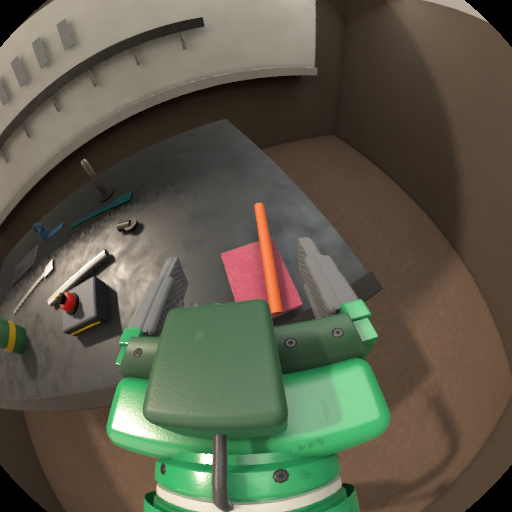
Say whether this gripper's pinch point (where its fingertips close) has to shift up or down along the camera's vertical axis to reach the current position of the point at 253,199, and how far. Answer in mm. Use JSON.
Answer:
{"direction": "up", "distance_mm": 136}

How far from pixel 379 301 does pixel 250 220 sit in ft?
3.604

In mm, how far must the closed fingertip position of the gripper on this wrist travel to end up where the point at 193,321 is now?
108

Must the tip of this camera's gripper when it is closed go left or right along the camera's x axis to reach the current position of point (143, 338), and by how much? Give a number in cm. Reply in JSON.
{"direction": "left", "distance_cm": 3.5}

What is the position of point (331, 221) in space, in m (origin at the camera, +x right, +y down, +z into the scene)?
(0.568, -0.260, 1.410)

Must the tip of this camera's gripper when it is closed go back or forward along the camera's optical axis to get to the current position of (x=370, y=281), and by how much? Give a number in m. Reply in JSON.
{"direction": "forward", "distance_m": 0.160}

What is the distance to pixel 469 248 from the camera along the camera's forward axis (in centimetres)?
101.2

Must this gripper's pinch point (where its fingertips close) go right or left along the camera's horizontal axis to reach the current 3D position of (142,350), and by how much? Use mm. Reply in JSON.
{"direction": "left", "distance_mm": 33}

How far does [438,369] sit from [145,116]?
288.0cm

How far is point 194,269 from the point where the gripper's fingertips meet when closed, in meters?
0.238

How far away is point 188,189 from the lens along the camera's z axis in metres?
0.491

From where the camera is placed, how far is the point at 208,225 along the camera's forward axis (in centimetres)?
42.1

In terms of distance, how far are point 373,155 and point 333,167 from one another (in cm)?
55.9

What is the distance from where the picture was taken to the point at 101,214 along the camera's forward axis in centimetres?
49.2

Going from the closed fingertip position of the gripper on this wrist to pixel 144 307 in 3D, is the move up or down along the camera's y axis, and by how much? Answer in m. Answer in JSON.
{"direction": "down", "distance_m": 0.025}

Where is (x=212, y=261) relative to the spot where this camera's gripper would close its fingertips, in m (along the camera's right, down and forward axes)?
(-0.070, 0.006, 0.218)

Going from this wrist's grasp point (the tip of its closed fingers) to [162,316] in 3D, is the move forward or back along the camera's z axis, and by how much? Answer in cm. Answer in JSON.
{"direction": "back", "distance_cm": 5.0}

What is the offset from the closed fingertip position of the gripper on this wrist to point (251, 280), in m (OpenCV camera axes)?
(0.006, 0.036, 0.174)

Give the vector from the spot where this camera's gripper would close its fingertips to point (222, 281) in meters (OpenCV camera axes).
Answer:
(-0.047, 0.041, 0.196)

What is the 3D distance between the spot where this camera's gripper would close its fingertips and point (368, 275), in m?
0.277
